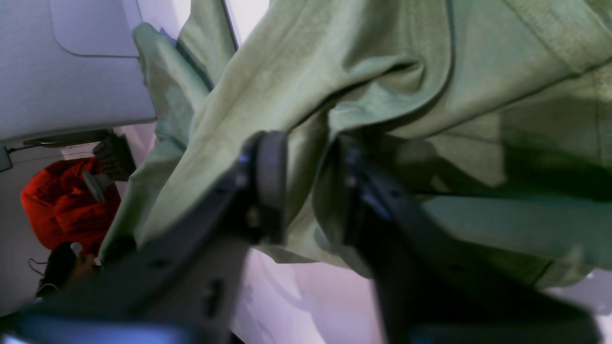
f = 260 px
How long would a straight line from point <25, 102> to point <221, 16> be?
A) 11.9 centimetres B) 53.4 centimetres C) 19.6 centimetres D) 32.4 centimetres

D

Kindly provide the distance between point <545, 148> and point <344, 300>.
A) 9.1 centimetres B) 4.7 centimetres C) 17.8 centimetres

C

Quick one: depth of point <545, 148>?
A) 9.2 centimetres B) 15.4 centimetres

A

